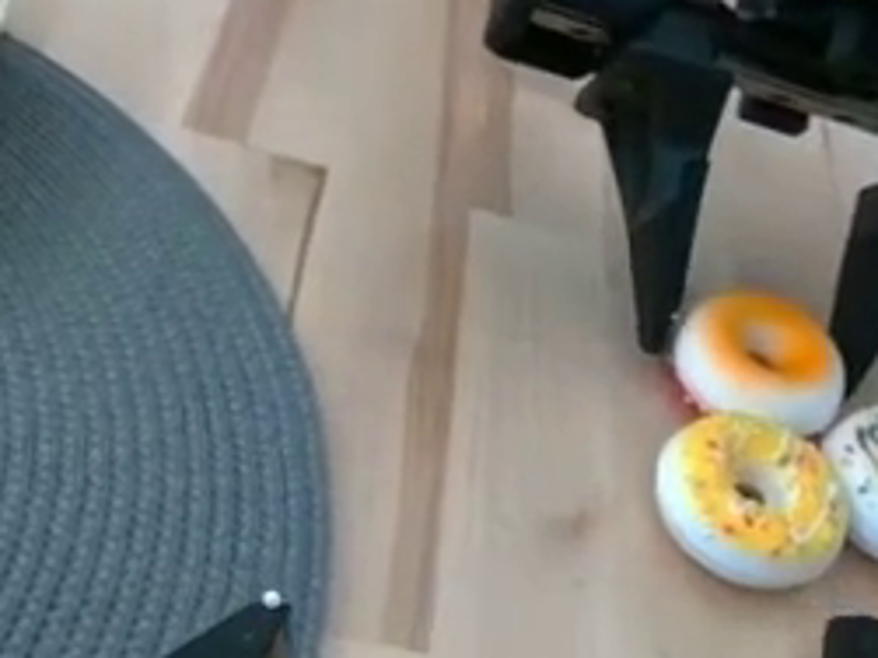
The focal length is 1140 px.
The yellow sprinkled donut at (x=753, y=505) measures 1.8 inches across.
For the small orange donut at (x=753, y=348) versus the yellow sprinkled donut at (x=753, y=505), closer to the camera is the yellow sprinkled donut.
